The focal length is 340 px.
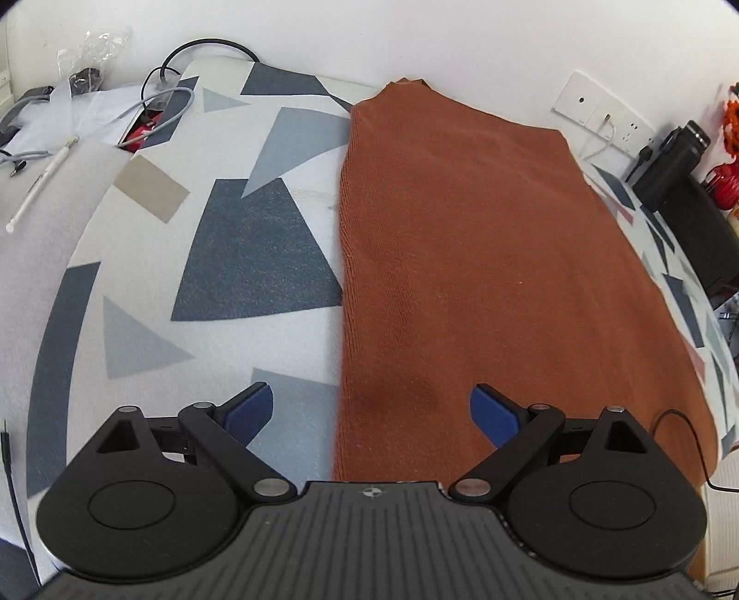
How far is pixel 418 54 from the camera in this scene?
386 millimetres

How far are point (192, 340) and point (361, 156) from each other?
210mm

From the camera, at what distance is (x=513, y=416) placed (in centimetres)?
10.8

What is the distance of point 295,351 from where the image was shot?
193mm

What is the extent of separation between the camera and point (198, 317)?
189mm

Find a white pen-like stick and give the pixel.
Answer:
(34, 191)

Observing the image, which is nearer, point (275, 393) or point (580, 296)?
point (275, 393)

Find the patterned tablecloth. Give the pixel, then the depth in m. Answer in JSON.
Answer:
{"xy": [259, 258], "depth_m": 0.222}

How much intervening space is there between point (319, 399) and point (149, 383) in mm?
97

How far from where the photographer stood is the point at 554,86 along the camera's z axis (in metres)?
0.427

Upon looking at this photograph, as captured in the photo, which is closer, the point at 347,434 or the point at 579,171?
the point at 347,434

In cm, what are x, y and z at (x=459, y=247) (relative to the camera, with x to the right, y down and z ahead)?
(6.9, -4.6, 26.3)

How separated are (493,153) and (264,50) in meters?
0.331

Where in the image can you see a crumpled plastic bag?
[87, 46]

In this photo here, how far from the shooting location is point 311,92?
1.186 ft

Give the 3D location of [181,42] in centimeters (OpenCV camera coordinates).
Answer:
(-25.0, -34.8, 30.0)

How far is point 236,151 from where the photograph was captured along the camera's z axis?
0.908 feet

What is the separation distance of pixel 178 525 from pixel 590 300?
0.347 m

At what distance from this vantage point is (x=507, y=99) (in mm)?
455

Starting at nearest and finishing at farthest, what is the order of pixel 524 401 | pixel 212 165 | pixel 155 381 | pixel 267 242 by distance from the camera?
pixel 155 381
pixel 524 401
pixel 267 242
pixel 212 165
